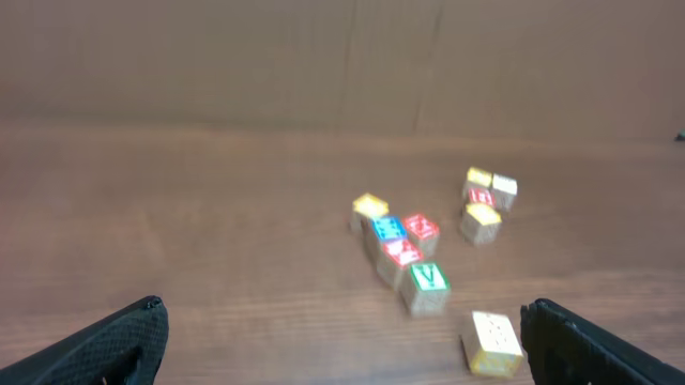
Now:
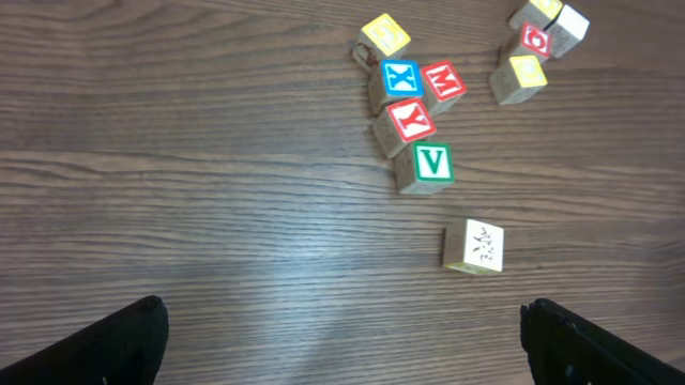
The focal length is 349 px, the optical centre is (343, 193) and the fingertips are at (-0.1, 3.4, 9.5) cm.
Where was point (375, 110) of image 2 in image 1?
[374, 256]
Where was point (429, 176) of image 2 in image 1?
[429, 289]
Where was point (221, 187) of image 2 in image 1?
[259, 322]
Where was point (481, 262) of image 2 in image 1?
[499, 347]
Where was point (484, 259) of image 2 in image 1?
[500, 342]
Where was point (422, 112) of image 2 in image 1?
[408, 243]
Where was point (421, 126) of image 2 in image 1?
[411, 254]
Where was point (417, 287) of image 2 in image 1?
out of view
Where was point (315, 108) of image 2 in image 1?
[327, 263]
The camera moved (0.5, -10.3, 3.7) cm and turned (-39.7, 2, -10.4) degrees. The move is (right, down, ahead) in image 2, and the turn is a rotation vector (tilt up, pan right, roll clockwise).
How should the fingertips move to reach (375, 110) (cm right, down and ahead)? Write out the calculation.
In image 1: (374, 256)
Lens distortion: small
Without the rotation = (374, 256) rotated by (39.7, -2, 10.4) degrees = (376, 2)
Parallax in y = 2 − 110 = -108 px
Pixels from centre = 2 − 193 = -191 px
Depth = (focal length × move down − pixels from centre × move ahead) / parallax = (349 × (-10.3) − (-191) × 3.7) / (-108) = (-3594.7 − (-706.7)) / (-108) = -2888 / (-108) = 26.7 cm
Right of the camera = (x − centre x) × depth / focal length = (375 − 343) × 26.7 / 349 = 2.4 cm
Down from the camera = (y − centre y) × depth / focal length = (110 − 193) × 26.7 / 349 = -6.3 cm
From the fingertips = (right, down, depth) − fingertips = (2.4, -6.3, 26.7) − (-0.1, 3.4, 9.5) = (2.5, -9.7, 17.2) cm
Between the fingers? no
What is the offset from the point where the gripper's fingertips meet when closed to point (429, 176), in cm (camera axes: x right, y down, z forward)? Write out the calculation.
In image 1: (429, 289)
Lens distortion: small
Without the rotation = (429, 289) rotated by (39.7, -2, 10.4) degrees = (423, 51)
Parallax in y = 51 − 176 = -125 px
Pixels from centre = 51 − 193 = -142 px
Depth = (focal length × move down − pixels from centre × move ahead) / parallax = (349 × (-10.3) − (-142) × 3.7) / (-125) = (-3594.7 − (-525.4)) / (-125) = -3069.3 / (-125) = 24.6 cm
Right of the camera = (x − centre x) × depth / focal length = (429 − 343) × 24.6 / 349 = 6.1 cm
Down from the camera = (y − centre y) × depth / focal length = (176 − 193) × 24.6 / 349 = -1.2 cm
From the fingertips = (right, down, depth) − fingertips = (6.1, -1.2, 24.6) − (-0.1, 3.4, 9.5) = (6.2, -4.6, 15.1) cm
Between the fingers? no
